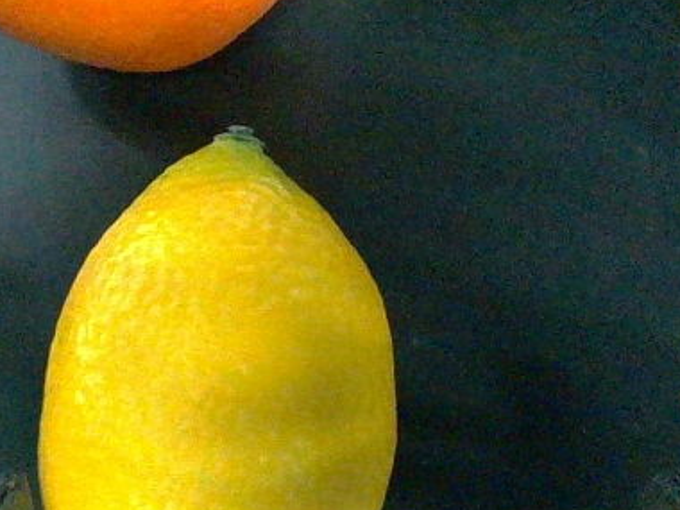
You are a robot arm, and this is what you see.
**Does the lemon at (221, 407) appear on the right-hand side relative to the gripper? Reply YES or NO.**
NO

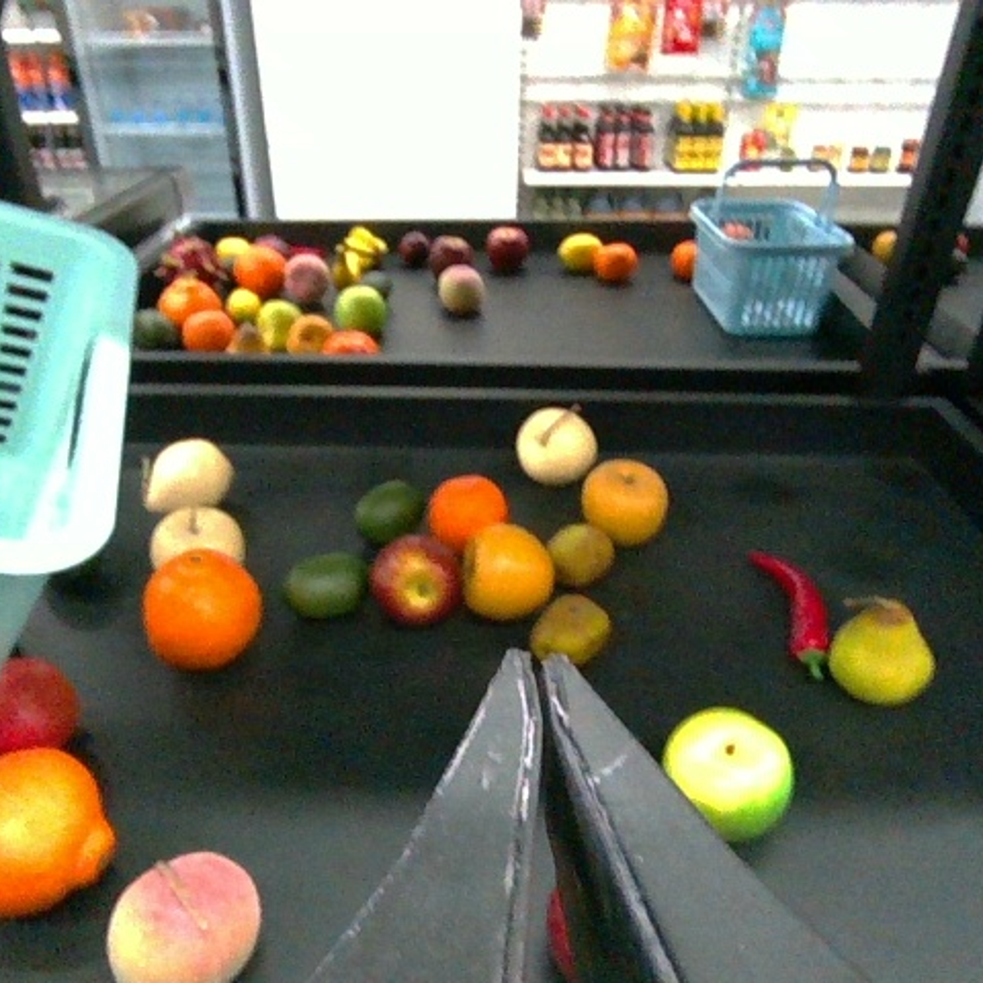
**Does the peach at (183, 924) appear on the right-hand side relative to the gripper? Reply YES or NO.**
NO

